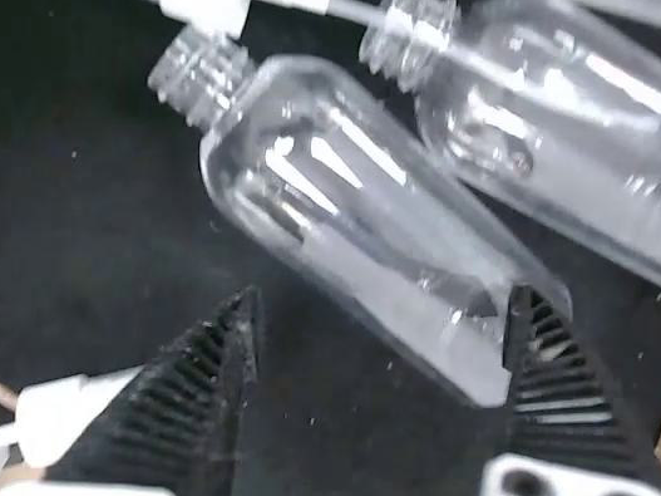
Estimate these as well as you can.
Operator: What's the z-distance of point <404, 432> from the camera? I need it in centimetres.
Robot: 20 cm
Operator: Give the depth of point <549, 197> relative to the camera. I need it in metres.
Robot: 0.16 m
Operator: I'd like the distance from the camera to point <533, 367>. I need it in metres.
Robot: 0.11 m
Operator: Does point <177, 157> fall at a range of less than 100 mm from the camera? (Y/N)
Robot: N
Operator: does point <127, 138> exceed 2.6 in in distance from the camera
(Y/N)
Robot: Y
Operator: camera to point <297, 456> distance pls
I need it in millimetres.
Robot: 201 mm
